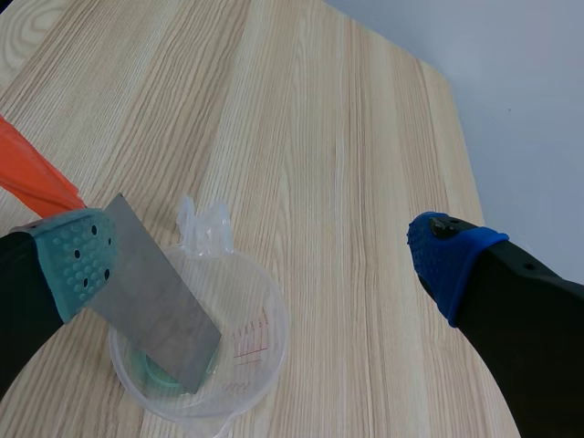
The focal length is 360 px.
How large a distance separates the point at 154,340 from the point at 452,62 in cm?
69.3

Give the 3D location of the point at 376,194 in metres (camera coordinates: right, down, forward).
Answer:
(0.095, -0.027, 0.432)

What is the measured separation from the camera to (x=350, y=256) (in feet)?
1.213

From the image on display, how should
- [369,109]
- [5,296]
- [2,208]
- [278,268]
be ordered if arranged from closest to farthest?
[5,296] < [2,208] < [278,268] < [369,109]

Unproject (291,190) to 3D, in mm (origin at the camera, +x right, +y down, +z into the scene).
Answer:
(-6, -28, 373)

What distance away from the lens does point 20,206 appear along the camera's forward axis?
24.9 cm

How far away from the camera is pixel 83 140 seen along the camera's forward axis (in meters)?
0.293

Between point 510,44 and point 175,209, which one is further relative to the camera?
point 510,44

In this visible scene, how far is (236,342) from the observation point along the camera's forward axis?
0.832ft

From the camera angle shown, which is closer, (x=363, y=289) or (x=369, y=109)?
(x=363, y=289)

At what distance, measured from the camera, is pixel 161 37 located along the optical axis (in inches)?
15.17

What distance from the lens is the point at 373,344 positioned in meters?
0.334

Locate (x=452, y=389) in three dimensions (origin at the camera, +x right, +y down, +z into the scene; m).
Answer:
(0.154, 0.172, 0.353)

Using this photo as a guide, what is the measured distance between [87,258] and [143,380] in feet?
0.569

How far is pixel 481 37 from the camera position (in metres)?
0.614

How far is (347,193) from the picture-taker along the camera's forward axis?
409 mm

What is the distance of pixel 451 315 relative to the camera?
3.70 inches

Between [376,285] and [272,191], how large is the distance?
0.144 metres

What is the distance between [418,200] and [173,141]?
1.008 ft

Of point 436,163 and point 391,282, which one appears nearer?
point 391,282

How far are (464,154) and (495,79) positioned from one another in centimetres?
17.6

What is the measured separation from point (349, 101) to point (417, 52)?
0.291 meters

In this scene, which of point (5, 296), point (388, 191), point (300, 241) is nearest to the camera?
point (5, 296)
